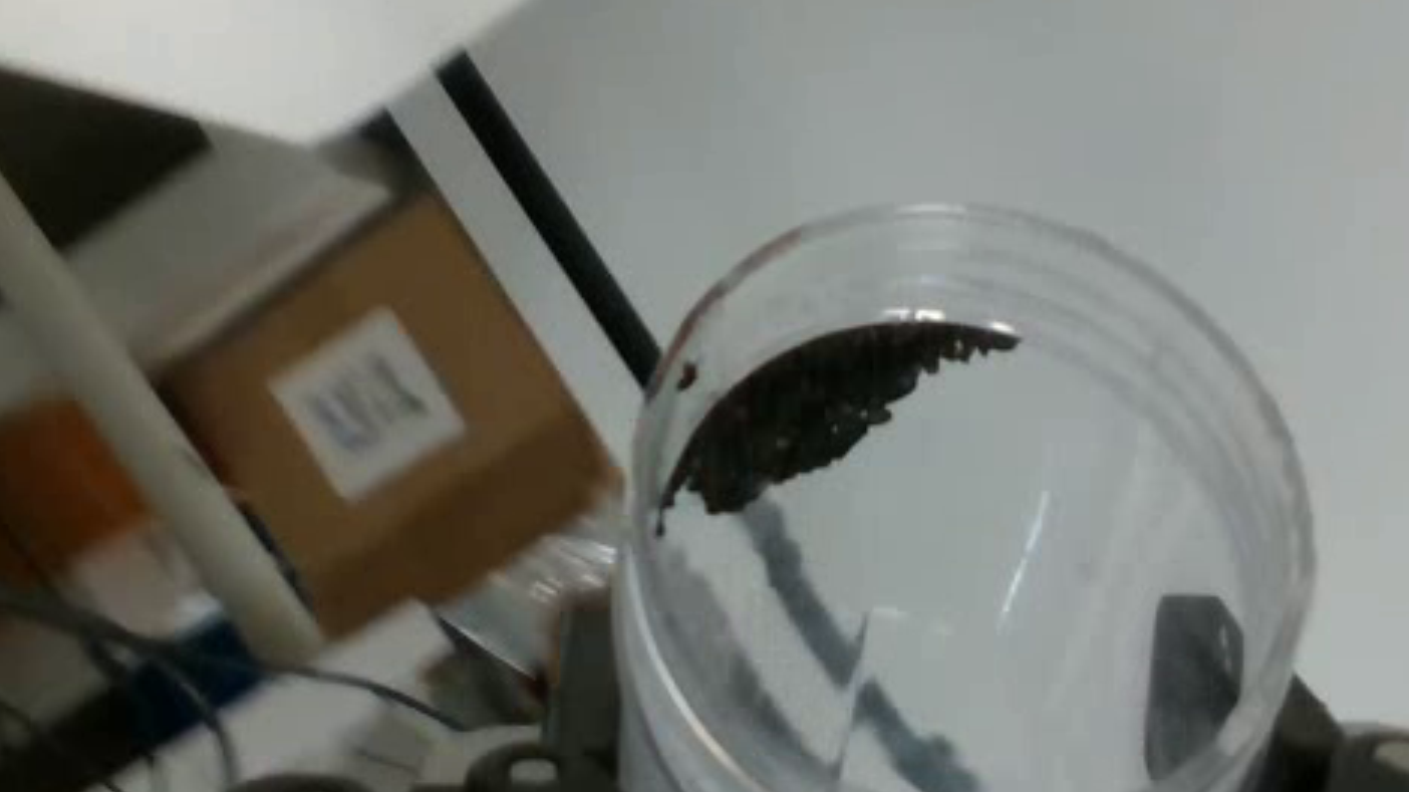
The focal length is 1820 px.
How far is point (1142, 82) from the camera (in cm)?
94.1
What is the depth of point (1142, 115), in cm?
94.6
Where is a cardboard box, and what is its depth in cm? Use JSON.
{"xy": [383, 408], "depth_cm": 118.6}
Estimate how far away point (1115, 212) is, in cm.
96.3
